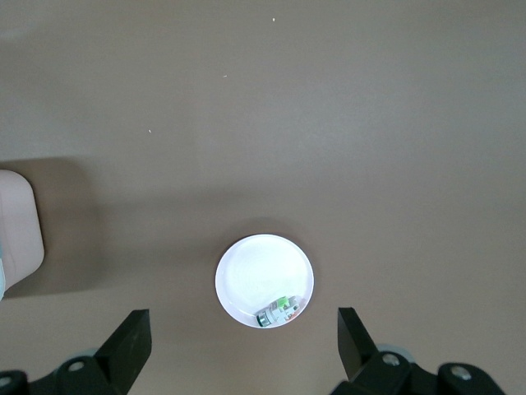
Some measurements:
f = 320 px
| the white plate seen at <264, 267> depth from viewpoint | 0.60 m. |
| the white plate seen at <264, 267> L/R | Right. |
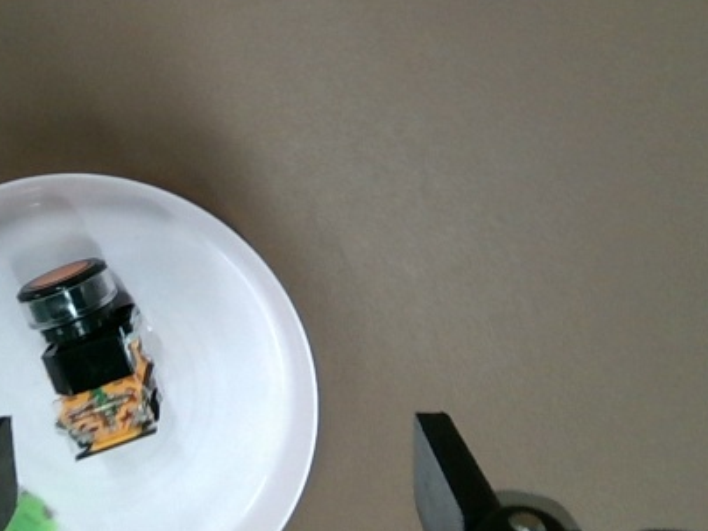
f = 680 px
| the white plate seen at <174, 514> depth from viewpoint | 0.28 m. |
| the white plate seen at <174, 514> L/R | Left. |
